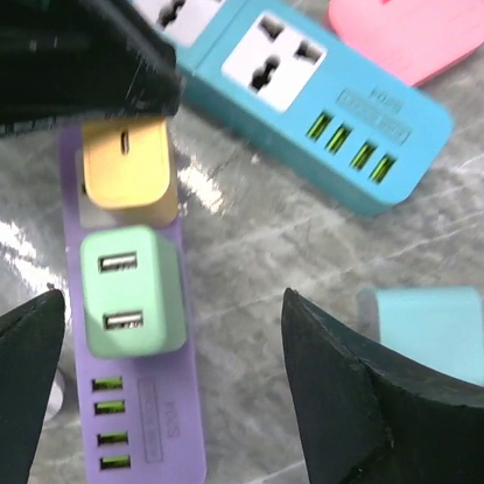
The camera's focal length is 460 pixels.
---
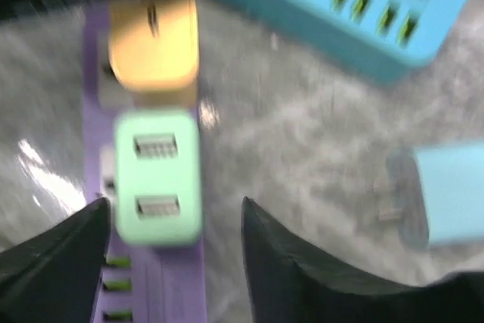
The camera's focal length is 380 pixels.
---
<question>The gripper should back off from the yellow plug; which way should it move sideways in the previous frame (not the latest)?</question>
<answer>right</answer>
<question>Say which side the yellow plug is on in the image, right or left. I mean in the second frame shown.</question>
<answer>left</answer>
